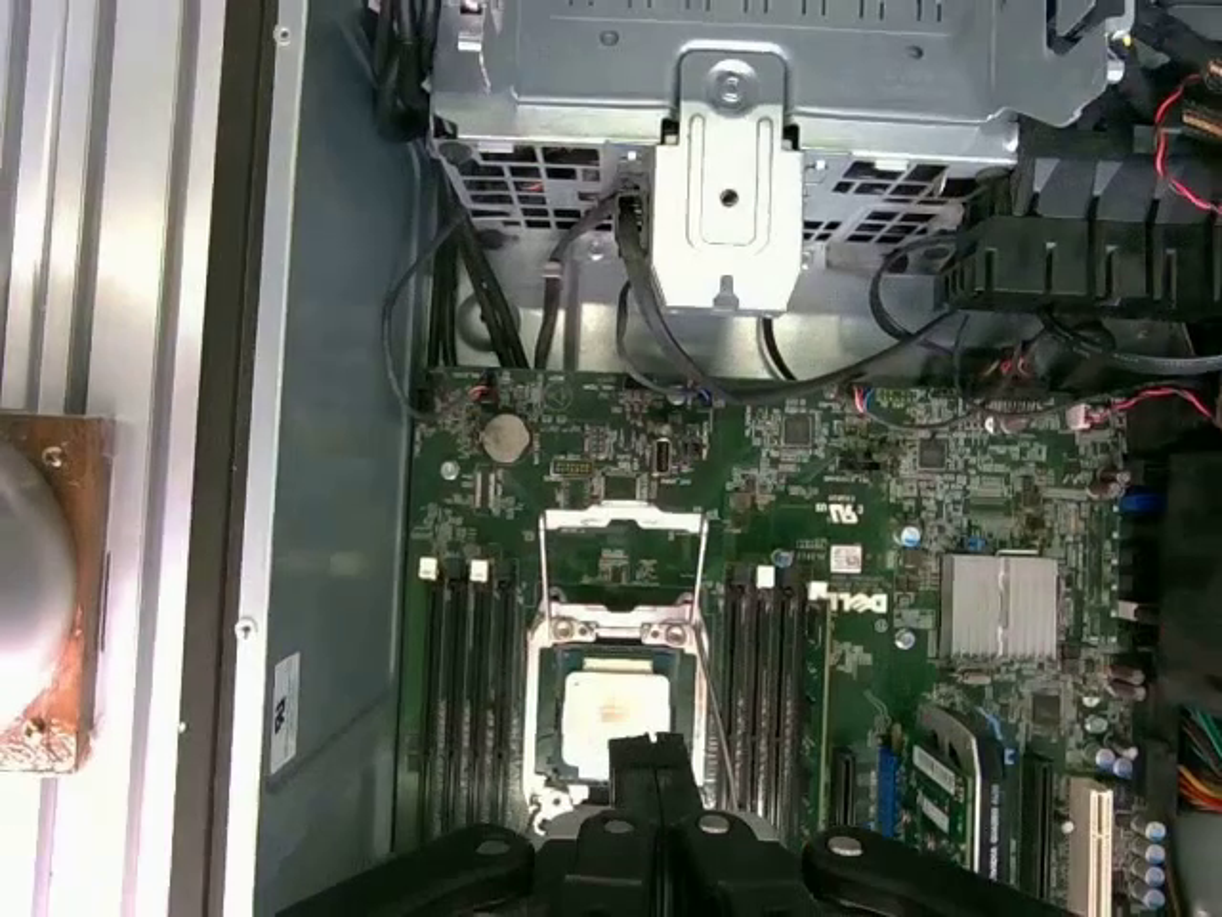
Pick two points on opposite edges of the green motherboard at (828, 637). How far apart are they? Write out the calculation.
Real size ≈ 29.9 cm
Edges: (404, 602), (1110, 661)
Apparent size = sqrt((1110 - 404)^2 + (661 - 602)^2) = 708 px
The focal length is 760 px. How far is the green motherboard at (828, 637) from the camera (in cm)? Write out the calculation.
Distance = focal length * real size / apparent size = 760 * 29.9 / 708 = 32.1 cm
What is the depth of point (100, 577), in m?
0.333
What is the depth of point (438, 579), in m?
0.309
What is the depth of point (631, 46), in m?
0.245
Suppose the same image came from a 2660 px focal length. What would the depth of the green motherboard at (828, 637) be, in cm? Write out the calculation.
Distance = focal length * real size / apparent size = 2660 * 29.9 / 708 = 112.3 cm
